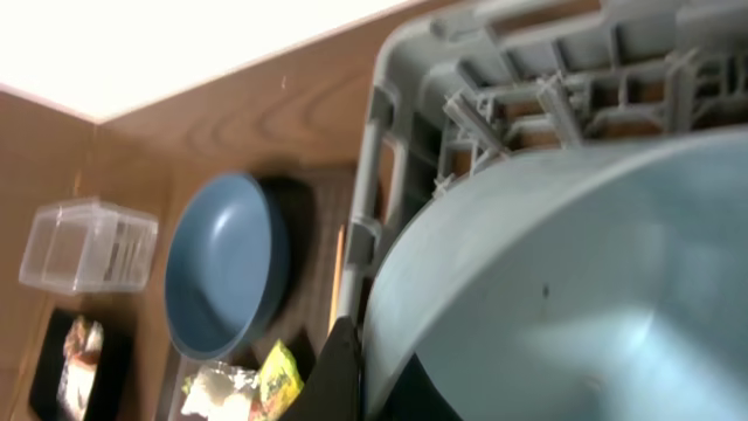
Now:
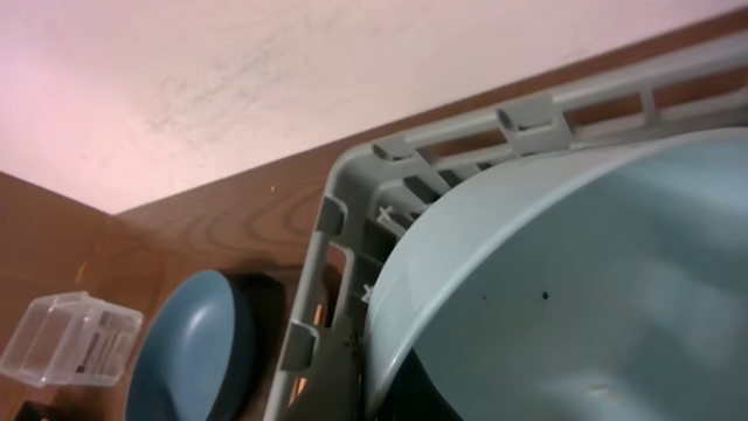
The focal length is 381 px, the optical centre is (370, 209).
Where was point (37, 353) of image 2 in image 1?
[56, 265]
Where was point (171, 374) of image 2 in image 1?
[202, 278]
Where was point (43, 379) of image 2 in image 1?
[74, 288]
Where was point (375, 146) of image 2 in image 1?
[433, 22]
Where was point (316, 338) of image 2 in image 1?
[375, 237]
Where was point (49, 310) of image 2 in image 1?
[57, 223]
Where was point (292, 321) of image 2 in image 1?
[352, 220]
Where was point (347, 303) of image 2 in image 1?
[401, 201]
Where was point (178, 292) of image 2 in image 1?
[198, 199]
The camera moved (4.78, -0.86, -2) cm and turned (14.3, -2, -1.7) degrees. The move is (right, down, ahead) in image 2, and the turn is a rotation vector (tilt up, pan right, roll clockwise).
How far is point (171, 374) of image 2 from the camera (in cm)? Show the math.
In image 1: (202, 278)
Lens distortion: small
With the camera's turn undone = (202, 278) rotated by (-14.3, 2, 1.7) degrees = (202, 376)
Disparity in x = 202 - 171 = 31 px
Pixels from centre = 202 - 370 = -168 px
Depth = (focal length * move right - pixels from centre * move ahead) / disparity = (381 * 4.78 - (-168) * (-2)) / 31 = (1821.18 - 336) / 31 = 1485.18 / 31 = 47.9 cm
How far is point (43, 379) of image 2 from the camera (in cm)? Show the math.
In image 1: (74, 288)
Lens distortion: small
With the camera's turn undone = (74, 288) rotated by (-14.3, 2, 1.7) degrees = (67, 382)
Disparity in x = 67 - 43 = 24 px
Pixels from centre = 67 - 370 = -303 px
Depth = (focal length * move right - pixels from centre * move ahead) / disparity = (381 * 4.78 - (-303) * (-2)) / 24 = (1821.18 - 606) / 24 = 1215.18 / 24 = 50.6 cm
